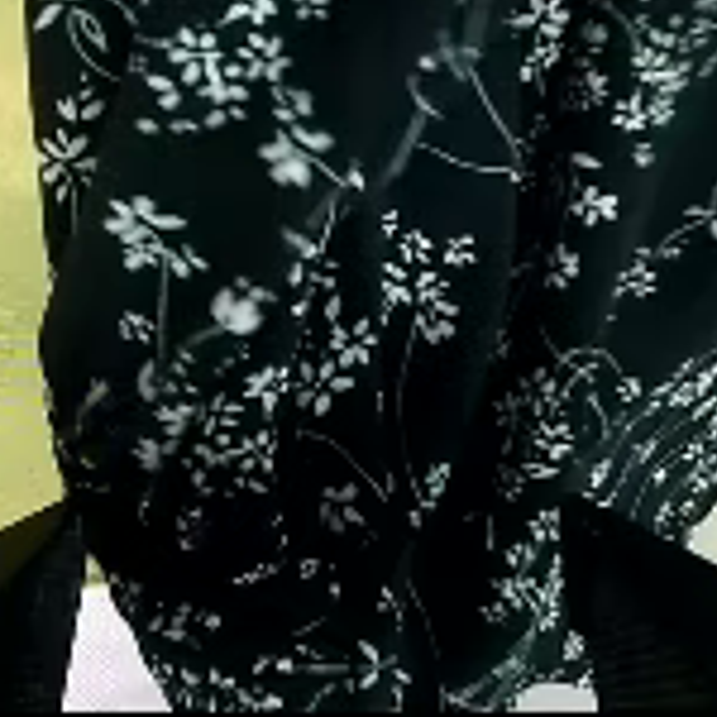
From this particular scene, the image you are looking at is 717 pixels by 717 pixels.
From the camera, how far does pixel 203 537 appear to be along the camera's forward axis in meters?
0.146

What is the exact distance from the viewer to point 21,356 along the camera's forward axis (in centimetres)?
18.2

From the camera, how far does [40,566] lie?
132 millimetres

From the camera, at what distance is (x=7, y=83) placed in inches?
6.70

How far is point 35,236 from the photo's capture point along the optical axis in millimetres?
179
